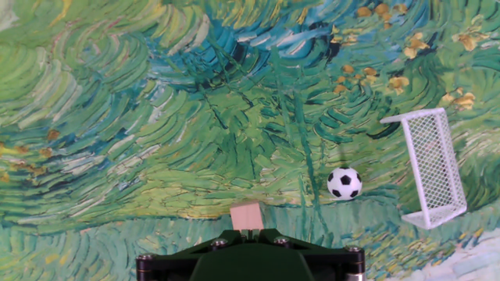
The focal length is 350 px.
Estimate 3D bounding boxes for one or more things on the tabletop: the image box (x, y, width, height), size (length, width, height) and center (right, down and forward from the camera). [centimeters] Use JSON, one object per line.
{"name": "black and white soccer ball", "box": [327, 168, 35, 32], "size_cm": [3.1, 3.0, 3.4], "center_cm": [9.9, 4.5, 37.7]}
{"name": "white toy soccer goal", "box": [380, 108, 86, 121], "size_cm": [11.9, 8.5, 6.1], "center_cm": [18.9, 2.4, 36.6]}

